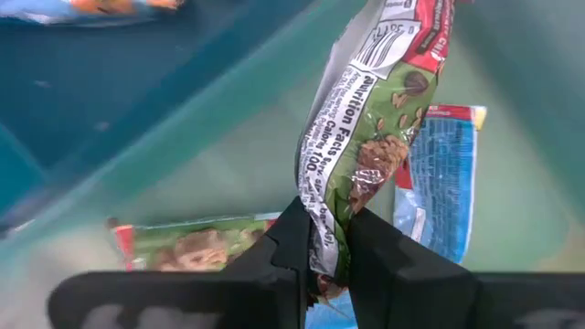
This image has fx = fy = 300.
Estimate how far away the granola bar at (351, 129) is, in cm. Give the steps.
Actual span ≈ 3.0 cm
Opposite edges: (310, 114), (407, 149)
Apparent span = sqrt((407 - 310)^2 + (149 - 114)^2) = 103 px
Distance from the camera = focal length * actual span / apparent span = 300 * 3.0 / 103 = 8.7 cm
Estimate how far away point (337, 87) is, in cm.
8.5
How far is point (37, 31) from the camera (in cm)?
16.1
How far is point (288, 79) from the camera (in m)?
0.157
